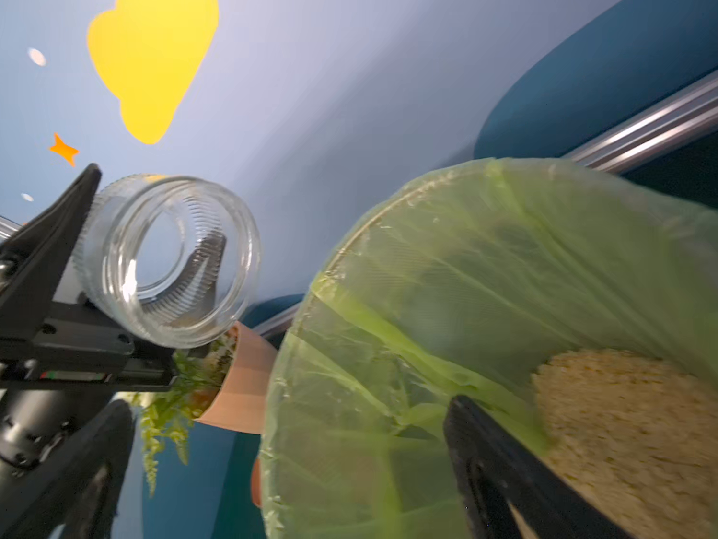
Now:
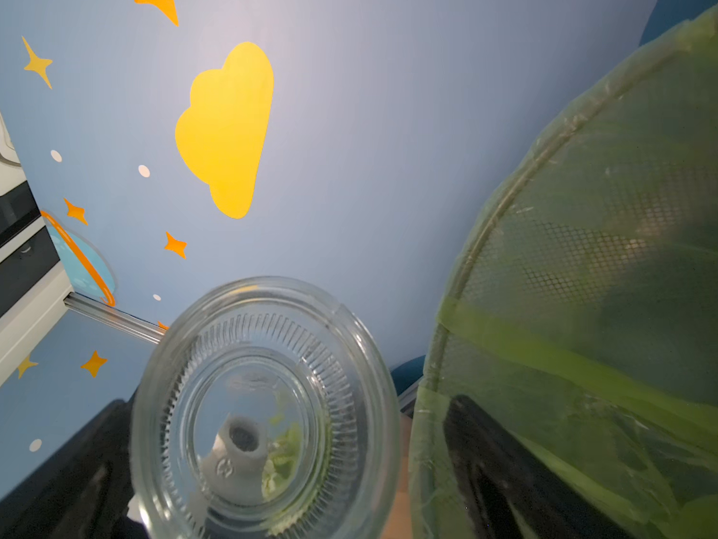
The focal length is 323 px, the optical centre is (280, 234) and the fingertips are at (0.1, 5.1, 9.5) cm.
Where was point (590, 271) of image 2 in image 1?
[408, 273]
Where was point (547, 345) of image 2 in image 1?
[372, 314]
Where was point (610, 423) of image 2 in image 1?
[391, 362]
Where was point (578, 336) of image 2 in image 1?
[391, 311]
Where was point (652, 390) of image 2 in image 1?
[417, 346]
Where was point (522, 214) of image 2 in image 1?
[383, 229]
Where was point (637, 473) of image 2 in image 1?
[395, 391]
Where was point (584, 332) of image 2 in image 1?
[394, 308]
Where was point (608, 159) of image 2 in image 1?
[437, 213]
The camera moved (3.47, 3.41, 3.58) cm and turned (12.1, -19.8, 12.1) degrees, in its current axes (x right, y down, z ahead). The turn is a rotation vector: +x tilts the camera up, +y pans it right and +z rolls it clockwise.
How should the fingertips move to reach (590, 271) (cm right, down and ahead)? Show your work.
Same point in image 1: (408, 273)
Lens distortion: small
With the camera's turn undone = (408, 273) rotated by (-12.1, 19.8, -12.1) degrees = (592, 313)
Disparity in y = 313 - 271 = 42 px
Pixels from centre = 313 - 234 = 79 px
Depth = (focal length * move down - pixels from centre * move ahead) / disparity = (323 * 3.41 - 79 * 3.58) / 42 = (1101.43 - 282.82) / 42 = 818.61 / 42 = 19.5 cm
Right of the camera = (x - centre x) * depth / focal length = (590 - 280) * 19.5 / 323 = 18.7 cm
Down from the camera = (y - centre y) * depth / focal length = (271 - 234) * 19.5 / 323 = 2.2 cm
From the fingertips = (right, down, depth) - fingertips = (18.7, 2.2, 19.5) - (0.1, 5.1, 9.5) = (18.6, -2.9, 10.0) cm
Between the fingers? no
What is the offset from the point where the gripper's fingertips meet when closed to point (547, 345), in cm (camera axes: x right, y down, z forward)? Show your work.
Same point in image 1: (372, 314)
Lens distortion: small
With the camera's turn undone = (372, 314) rotated by (-12.1, 19.8, -12.1) degrees = (556, 375)
Disparity in y = 375 - 345 = 30 px
Pixels from centre = 375 - 234 = 141 px
Depth = (focal length * move down - pixels from centre * move ahead) / disparity = (323 * 3.41 - 141 * 3.58) / 30 = (1101.43 - 504.78) / 30 = 596.65 / 30 = 19.9 cm
Right of the camera ≈ 16.5 cm
Down from the camera ≈ 6.4 cm
From the fingertips = (right, down, depth) - fingertips = (16.5, 6.4, 19.9) - (0.1, 5.1, 9.5) = (16.4, 1.3, 10.4) cm
Between the fingers? no
